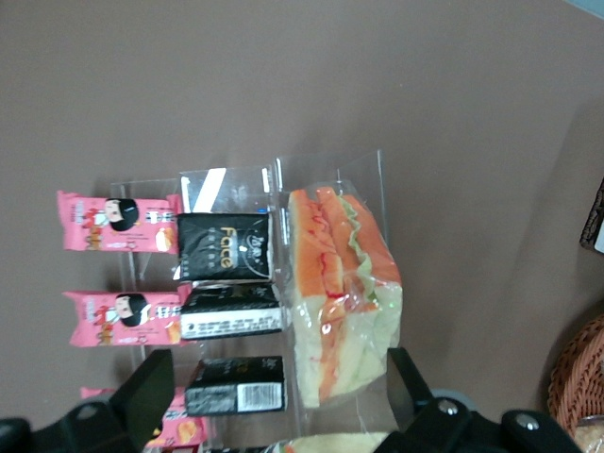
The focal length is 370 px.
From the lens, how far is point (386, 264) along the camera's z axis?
6.52 inches

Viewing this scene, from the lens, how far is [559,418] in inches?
15.28

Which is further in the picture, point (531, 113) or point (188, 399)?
point (531, 113)

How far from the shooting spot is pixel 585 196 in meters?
0.430

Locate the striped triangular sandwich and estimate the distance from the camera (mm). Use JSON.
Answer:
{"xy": [345, 293], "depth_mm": 158}

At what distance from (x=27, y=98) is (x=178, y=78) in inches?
6.17

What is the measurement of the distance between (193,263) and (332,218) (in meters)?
0.126

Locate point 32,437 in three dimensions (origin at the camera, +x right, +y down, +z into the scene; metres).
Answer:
(-0.071, 0.055, 0.094)

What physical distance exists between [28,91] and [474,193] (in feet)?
1.628

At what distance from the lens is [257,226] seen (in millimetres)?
284

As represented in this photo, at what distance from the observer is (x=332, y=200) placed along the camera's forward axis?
0.753ft

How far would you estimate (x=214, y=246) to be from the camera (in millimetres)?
279

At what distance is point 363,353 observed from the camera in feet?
0.597

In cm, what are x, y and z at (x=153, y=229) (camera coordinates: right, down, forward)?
(-13.9, 0.3, 32.9)

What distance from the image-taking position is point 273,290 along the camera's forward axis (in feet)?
0.931

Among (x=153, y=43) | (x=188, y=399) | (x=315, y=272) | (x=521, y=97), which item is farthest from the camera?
(x=521, y=97)

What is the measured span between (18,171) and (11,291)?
12.9cm

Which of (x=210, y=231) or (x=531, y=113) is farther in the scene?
(x=531, y=113)
